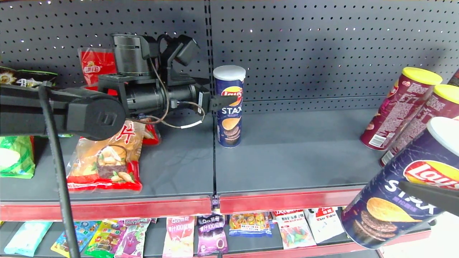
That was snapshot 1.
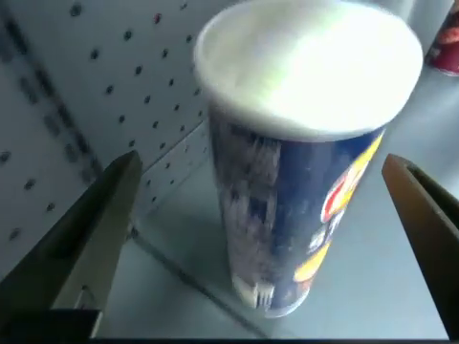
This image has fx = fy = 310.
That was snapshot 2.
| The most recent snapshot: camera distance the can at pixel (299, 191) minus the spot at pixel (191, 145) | -209 millimetres |
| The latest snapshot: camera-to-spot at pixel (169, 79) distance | 260 millimetres |
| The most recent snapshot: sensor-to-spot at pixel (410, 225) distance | 104 millimetres |
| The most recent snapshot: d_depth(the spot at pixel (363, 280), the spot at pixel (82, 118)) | 43 millimetres |
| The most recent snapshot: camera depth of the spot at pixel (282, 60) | 96 millimetres |
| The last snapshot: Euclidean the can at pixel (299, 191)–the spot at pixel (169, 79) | 185 millimetres |
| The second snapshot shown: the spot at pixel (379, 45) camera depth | 98 millimetres |
